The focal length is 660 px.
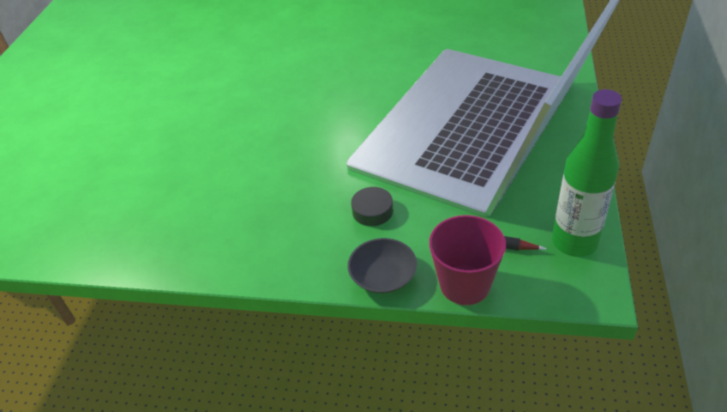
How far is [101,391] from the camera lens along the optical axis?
174.7cm

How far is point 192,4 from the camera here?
142.3cm

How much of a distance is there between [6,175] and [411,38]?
29.33 inches

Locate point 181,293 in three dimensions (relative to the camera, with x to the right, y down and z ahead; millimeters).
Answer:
(-240, 116, 871)

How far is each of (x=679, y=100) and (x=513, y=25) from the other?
794 mm

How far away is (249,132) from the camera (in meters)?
1.096

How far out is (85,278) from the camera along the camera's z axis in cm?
89.9

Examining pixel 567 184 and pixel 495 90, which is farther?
pixel 495 90

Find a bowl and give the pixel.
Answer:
(381,265)

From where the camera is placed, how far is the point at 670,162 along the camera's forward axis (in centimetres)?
185.9

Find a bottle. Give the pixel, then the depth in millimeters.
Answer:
(588, 180), 766 millimeters

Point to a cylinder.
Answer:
(372, 206)

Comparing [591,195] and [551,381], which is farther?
[551,381]

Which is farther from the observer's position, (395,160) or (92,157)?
(92,157)

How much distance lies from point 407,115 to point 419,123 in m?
0.028

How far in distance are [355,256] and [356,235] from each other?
0.057m

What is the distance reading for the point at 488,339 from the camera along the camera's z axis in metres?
1.768

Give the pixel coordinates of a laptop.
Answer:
(467, 127)

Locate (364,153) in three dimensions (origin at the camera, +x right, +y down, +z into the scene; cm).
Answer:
(0.2, -8.1, 101.9)

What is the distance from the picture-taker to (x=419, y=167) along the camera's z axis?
0.986 meters

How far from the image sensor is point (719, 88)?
151.8 cm
